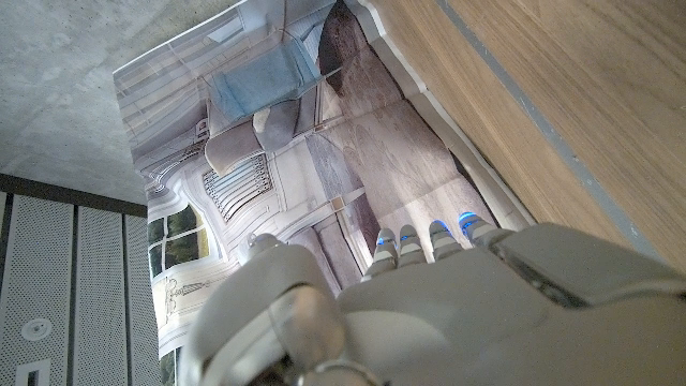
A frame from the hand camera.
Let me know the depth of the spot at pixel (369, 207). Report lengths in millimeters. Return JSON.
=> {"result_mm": 446}
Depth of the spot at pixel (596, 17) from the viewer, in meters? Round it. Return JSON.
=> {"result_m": 0.16}
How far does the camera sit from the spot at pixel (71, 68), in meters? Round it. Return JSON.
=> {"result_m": 0.78}
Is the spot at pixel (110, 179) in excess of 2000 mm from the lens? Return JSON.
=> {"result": false}
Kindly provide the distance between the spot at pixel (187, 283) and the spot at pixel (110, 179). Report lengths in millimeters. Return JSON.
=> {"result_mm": 1018}
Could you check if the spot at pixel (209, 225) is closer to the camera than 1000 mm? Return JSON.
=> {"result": true}
